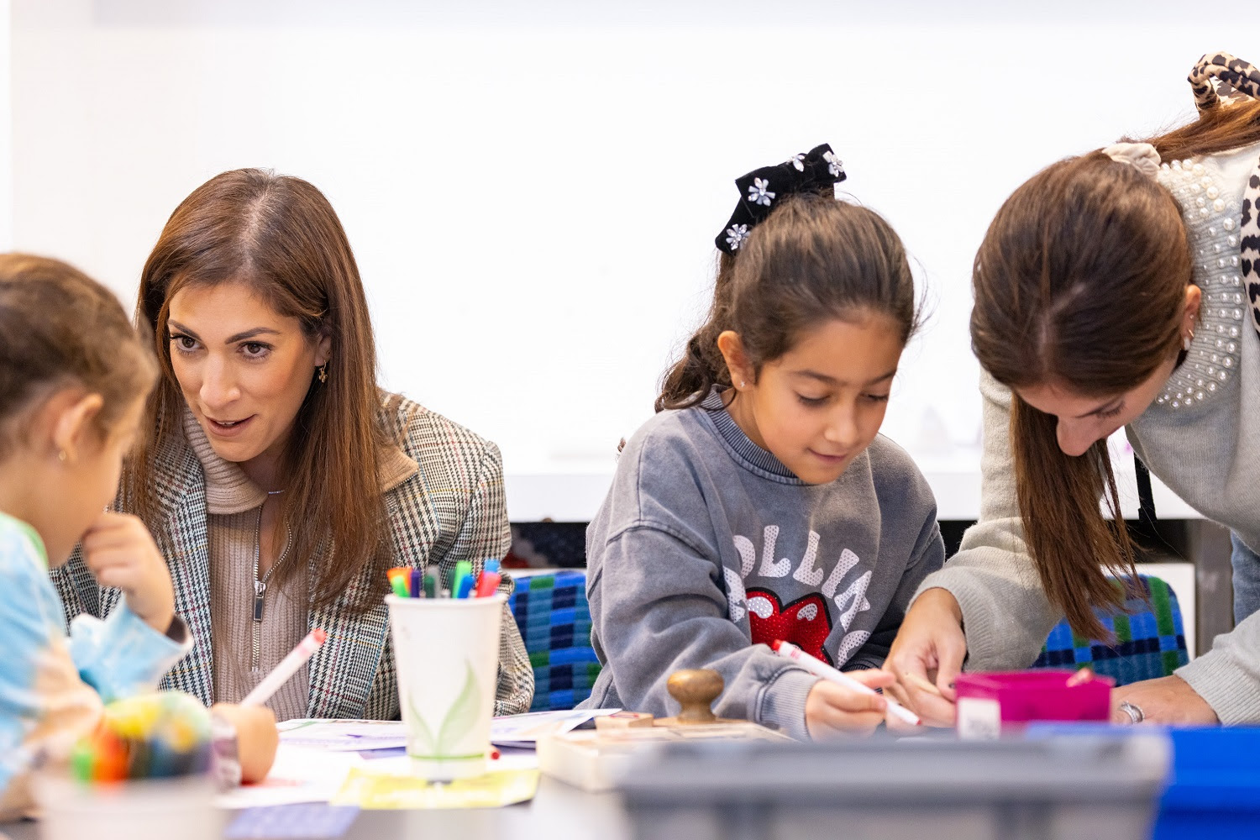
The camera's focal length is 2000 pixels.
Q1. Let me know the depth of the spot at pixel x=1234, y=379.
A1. 73.4 inches

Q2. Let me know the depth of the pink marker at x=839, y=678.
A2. 61.4 inches

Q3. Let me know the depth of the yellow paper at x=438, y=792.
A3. 56.8 inches

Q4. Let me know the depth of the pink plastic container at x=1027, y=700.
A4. 54.9 inches

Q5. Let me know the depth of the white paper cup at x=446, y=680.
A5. 57.5 inches

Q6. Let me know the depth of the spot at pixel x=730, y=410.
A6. 79.3 inches

